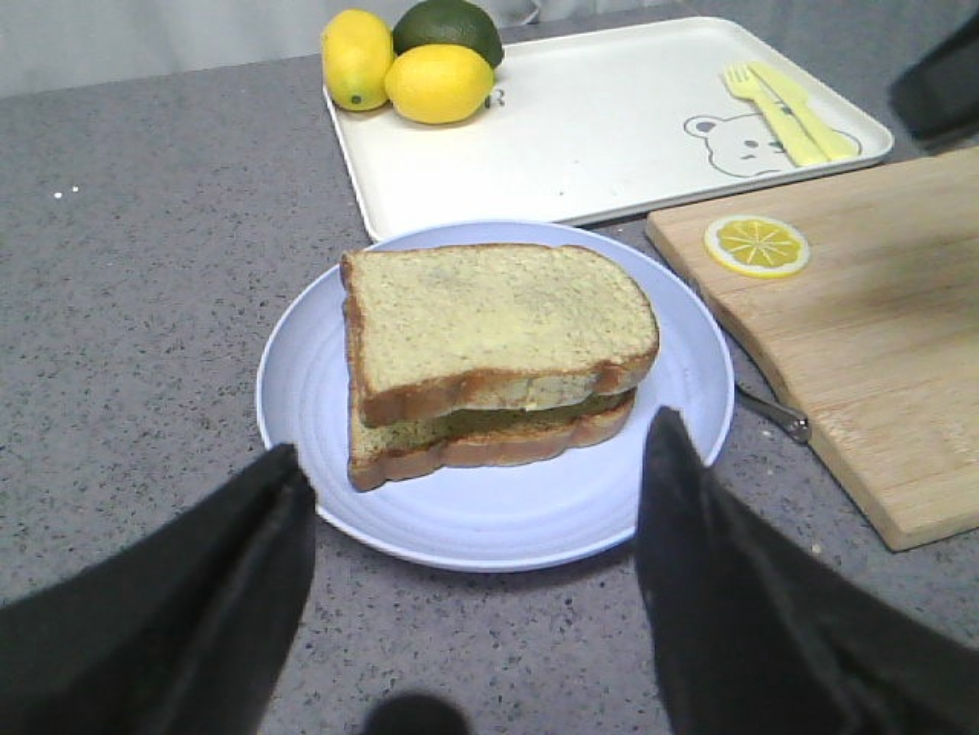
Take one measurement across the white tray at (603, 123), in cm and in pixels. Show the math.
Actual size: about 37.8 cm
Edges: (349, 170), (821, 84)
Size in the image = sqrt((821 - 349)^2 + (170 - 84)^2) = 480 px
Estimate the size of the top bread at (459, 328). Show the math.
Actual size: about 14.3 cm
Edges: (347, 340), (650, 310)
Size in the image = sqrt((650 - 347)^2 + (340 - 310)^2) = 304 px
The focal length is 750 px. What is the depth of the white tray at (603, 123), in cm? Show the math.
Distance = focal length * actual size / size in the image = 750 * 37.8 / 480 = 59.1 cm
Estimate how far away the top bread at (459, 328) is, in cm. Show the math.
Distance = focal length * actual size / size in the image = 750 * 14.3 / 304 = 35.3 cm
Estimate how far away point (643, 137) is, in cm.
56.8
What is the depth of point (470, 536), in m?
0.32
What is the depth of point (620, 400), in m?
0.35
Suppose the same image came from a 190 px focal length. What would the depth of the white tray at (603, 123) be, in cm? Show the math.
Distance = focal length * actual size / size in the image = 190 * 37.8 / 480 = 15.0 cm
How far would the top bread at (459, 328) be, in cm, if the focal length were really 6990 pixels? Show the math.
Distance = focal length * actual size / size in the image = 6990 * 14.3 / 304 = 328.8 cm
